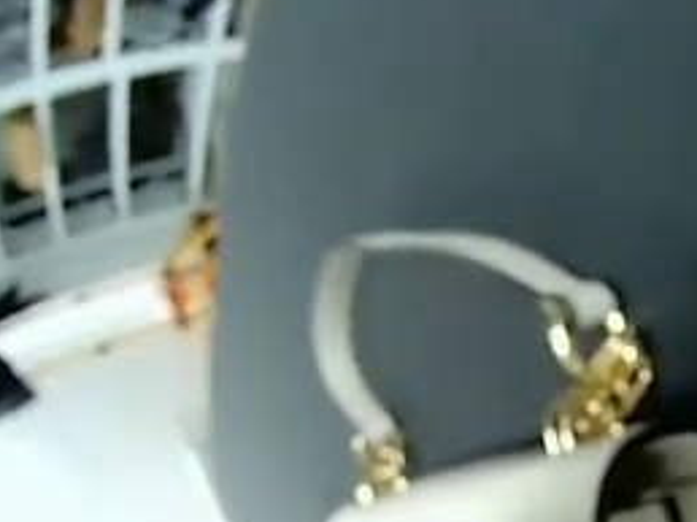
1. Is point <203, 31> at less than 4000mm from the camera?
Yes
2. If I'm looking through this camera, how far away is point <655, 350>? Answer in millimeters.
129
3. From this vantage point, how far off is point <225, 279>? Answer in millimeters.
532
4. Range to point <98, 225>? Answer in millimeters.
3722
5. I need to know which of point <312, 217> and point <568, 271> is farther from the camera.
point <312, 217>
6. If you measured straight from point <312, 217> to point <49, 363> with a ruler, what would you get? Answer in millimeters.
3287
7. distance camera point <49, 363>
Answer in millimeters.
3050
